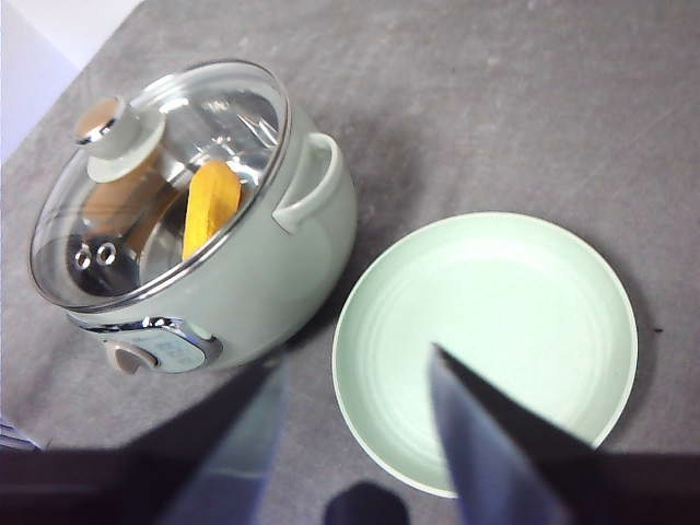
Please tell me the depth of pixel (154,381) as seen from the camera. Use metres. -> 0.463 metres from the camera.
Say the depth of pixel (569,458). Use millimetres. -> It's about 66 millimetres away.
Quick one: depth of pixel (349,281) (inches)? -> The depth is 16.9 inches.
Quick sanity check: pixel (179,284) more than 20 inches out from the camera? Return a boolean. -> False
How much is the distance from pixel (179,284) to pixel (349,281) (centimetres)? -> Just about 15.7 centimetres.
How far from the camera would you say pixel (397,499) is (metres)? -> 0.322 metres from the camera.
